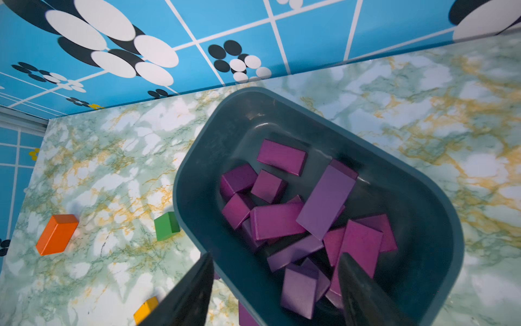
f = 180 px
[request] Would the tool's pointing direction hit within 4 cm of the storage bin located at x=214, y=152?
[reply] no
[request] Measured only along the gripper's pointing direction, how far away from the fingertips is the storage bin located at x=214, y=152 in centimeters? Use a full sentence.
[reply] Depth-wise, along the approach, the storage bin located at x=214, y=152 lies in front of the fingers by 15 cm.
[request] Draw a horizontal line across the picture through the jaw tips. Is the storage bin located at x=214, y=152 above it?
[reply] Yes.
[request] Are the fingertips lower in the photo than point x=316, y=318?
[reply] No.
